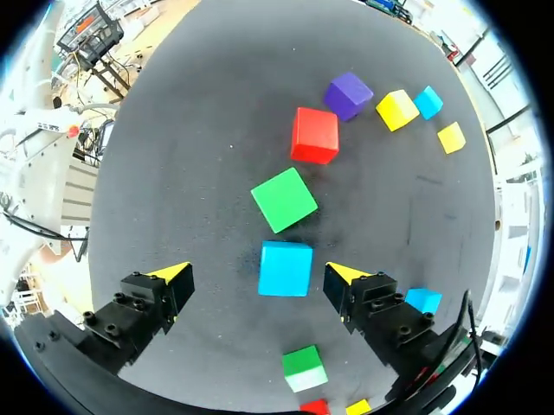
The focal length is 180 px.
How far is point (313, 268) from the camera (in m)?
0.13
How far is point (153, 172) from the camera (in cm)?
14.0
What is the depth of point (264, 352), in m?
0.12
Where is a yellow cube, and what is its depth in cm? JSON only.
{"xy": [396, 108], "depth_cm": 11.9}
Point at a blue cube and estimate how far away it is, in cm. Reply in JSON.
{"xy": [286, 264], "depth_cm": 9.9}
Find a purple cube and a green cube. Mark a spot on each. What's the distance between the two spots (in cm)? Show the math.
Purple cube: pixel (347, 95), depth ≈ 11.5 cm
Green cube: pixel (283, 198), depth ≈ 10.5 cm
Difference in the image plane ≈ 9.8 cm
Depth difference = 11.5 − 10.5 = 1.0 cm
Straight-line distance = √(difference in the image plane² + depth difference²) = √(9.8² + 1.0²) = 9.9 cm
